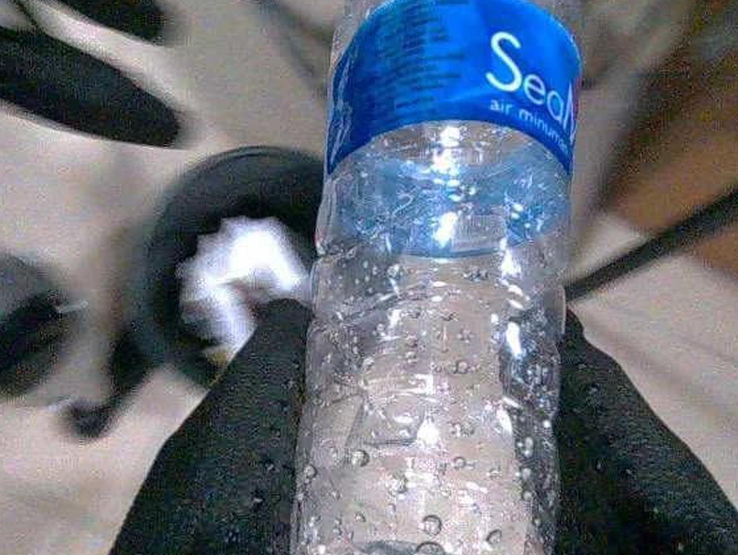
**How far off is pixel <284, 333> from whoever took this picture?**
It's roughly 0.081 m from the lens.

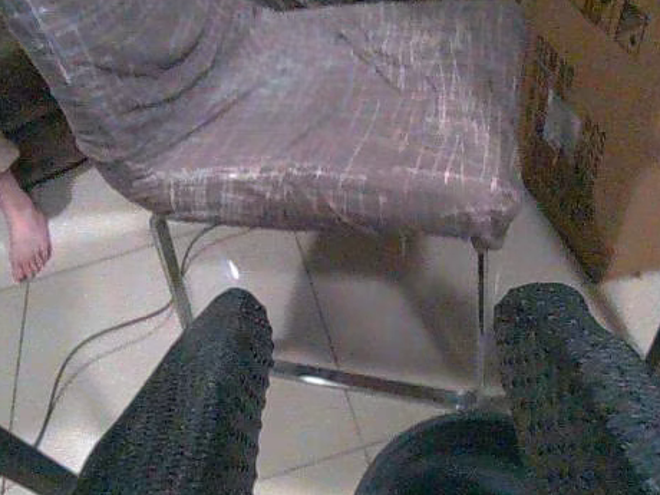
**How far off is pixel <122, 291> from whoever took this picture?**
It's roughly 1.075 m from the lens.

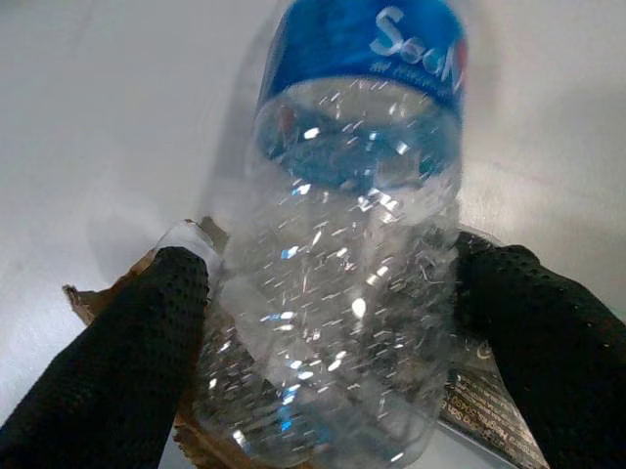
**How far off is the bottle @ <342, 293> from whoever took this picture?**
It's roughly 0.075 m from the lens.

